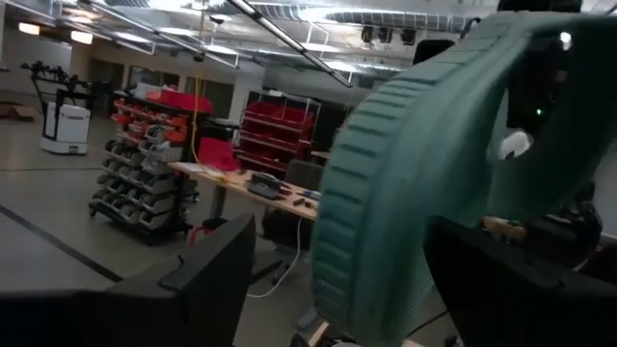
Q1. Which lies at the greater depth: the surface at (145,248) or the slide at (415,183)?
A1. the surface at (145,248)

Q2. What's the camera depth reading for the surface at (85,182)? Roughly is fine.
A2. 12 feet

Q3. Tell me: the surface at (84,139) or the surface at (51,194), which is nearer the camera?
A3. the surface at (51,194)

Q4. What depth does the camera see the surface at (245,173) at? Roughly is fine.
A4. 9 feet

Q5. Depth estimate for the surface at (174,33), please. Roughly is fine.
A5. 17 feet

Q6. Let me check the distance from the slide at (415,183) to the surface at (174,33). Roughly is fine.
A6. 20 feet

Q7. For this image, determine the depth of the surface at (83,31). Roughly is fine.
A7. 17 feet

